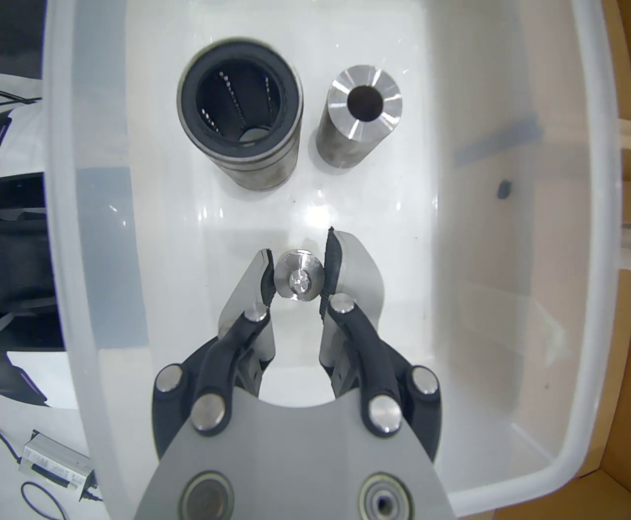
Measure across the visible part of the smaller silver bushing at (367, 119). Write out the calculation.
Actual size: about 3.6 cm
Opposite edges: (324, 108), (395, 127)
Apparent size = sqrt((395 - 324)^2 + (127 - 108)^2) = 73 px
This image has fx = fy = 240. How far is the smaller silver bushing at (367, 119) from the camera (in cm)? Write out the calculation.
Distance from the camera = focal length * actual size / apparent size = 240 * 3.6 / 73 = 11.8 cm
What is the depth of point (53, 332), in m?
0.408
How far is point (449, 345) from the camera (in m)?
0.170
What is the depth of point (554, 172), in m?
0.091
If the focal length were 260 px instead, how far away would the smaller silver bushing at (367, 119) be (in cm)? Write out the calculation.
Distance from the camera = focal length * actual size / apparent size = 260 * 3.6 / 73 = 12.8 cm
